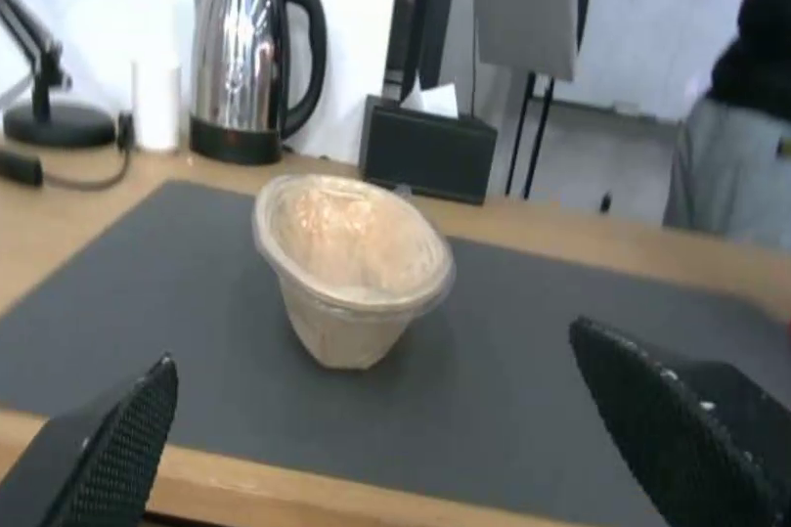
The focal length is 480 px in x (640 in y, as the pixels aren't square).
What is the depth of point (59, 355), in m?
0.284
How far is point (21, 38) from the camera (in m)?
0.596
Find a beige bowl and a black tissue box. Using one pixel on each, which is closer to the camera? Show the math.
Beige bowl: pixel (362, 265), depth: about 40.3 cm
Black tissue box: pixel (437, 154), depth: about 71.1 cm
Depths: 40.3 < 71.1
Answer: beige bowl
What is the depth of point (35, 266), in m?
0.366
